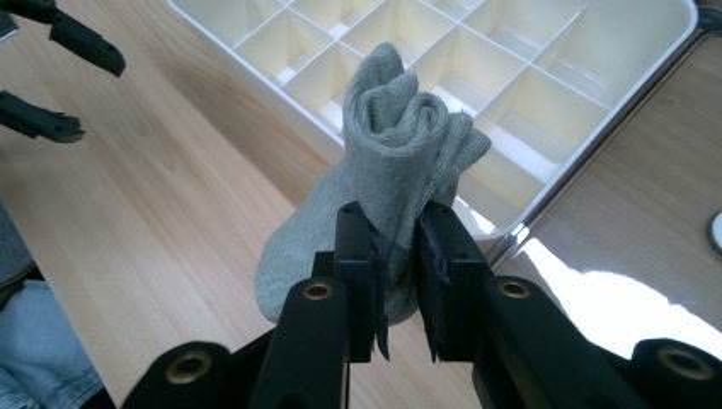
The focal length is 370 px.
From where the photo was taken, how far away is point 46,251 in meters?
0.292

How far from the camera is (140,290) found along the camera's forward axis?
0.268m

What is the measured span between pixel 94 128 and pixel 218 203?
15.2cm

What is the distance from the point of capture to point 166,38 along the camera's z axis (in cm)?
35.7

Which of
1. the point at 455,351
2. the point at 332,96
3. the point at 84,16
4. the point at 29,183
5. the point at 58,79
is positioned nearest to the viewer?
the point at 455,351

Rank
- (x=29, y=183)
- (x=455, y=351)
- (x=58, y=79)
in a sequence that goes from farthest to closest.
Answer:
(x=58, y=79) > (x=29, y=183) > (x=455, y=351)

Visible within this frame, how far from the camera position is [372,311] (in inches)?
2.90

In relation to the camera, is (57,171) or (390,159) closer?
(390,159)

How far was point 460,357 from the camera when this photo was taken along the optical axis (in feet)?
0.252

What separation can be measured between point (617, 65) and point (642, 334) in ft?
0.584

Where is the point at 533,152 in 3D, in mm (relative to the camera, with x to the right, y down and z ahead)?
(123, -38, 261)

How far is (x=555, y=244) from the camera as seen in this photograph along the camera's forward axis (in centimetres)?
23.7

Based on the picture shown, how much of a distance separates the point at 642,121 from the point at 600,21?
0.076 metres

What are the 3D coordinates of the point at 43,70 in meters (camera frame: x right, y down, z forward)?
(-0.313, -0.134, 0.364)

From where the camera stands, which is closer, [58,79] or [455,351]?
[455,351]

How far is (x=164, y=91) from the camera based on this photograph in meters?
0.333

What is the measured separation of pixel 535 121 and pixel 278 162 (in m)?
0.194

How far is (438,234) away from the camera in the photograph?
82 millimetres

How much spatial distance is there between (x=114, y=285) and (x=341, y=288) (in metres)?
0.275

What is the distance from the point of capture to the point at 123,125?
32.5 cm

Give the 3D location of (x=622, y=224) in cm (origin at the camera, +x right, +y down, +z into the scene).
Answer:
(16.9, 1.2, 23.6)

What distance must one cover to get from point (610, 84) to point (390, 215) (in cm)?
26.0

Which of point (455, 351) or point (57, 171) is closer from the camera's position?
point (455, 351)
